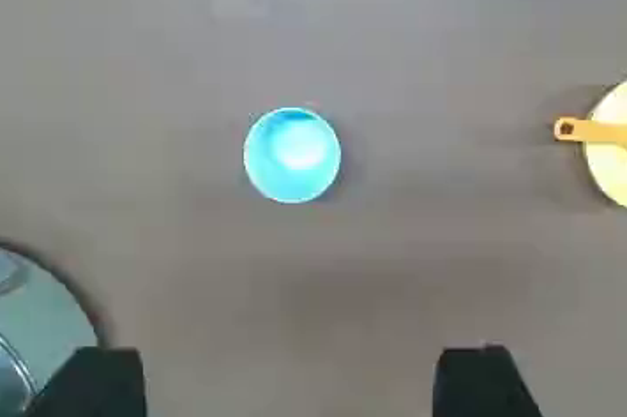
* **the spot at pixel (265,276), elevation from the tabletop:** 0.0 centimetres
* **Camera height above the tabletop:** 61.9 centimetres
